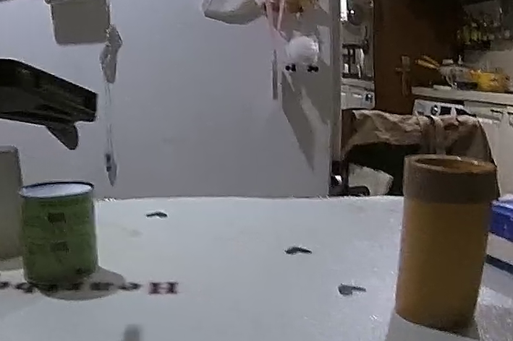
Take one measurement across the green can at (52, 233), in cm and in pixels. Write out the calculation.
Real size ~ 6.7 cm
Edge pixels: (21, 235), (95, 231)
Apparent size = sqrt((95 - 21)**2 + (235 - 231)**2) = 74 px
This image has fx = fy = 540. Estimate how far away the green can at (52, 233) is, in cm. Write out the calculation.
Depth = focal length * real size / apparent size = 540 * 6.7 / 74 = 48.9 cm
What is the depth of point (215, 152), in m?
1.391
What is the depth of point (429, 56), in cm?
328.6
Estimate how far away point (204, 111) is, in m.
1.366
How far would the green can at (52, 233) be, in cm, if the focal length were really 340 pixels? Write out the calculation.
Depth = focal length * real size / apparent size = 340 * 6.7 / 74 = 30.8 cm
